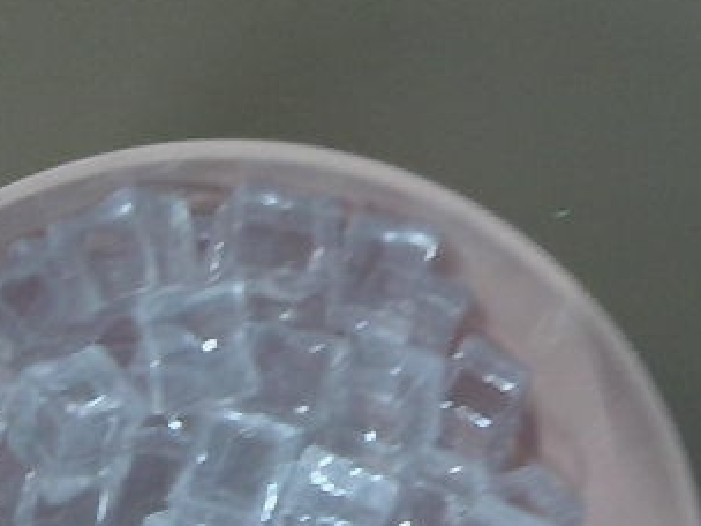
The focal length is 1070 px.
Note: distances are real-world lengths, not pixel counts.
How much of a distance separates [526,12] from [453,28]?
0.022 meters

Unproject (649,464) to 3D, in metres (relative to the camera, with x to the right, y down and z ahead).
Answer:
(0.065, 0.044, 0.234)

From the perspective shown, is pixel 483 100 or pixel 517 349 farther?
pixel 483 100

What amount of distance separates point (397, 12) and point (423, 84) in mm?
22

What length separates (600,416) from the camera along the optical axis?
245 mm

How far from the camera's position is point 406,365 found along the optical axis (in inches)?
9.80

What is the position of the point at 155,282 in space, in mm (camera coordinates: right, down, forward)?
(-42, 4, 237)

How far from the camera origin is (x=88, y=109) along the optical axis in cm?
29.6

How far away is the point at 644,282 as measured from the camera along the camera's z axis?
0.313 metres

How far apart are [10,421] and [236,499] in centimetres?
5.2

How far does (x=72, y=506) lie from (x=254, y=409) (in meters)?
0.045

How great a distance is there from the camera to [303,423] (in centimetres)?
24.8

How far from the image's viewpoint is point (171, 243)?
0.770 ft

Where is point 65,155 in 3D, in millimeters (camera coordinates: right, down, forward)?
(-77, -30, 297)

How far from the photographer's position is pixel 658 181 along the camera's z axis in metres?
0.310

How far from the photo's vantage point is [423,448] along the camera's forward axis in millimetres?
253

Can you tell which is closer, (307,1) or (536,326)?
(536,326)

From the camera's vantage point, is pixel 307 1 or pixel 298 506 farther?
pixel 307 1

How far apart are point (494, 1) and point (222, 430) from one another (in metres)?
0.144

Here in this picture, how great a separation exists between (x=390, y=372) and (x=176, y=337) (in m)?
0.049

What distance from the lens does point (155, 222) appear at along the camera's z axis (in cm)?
23.2
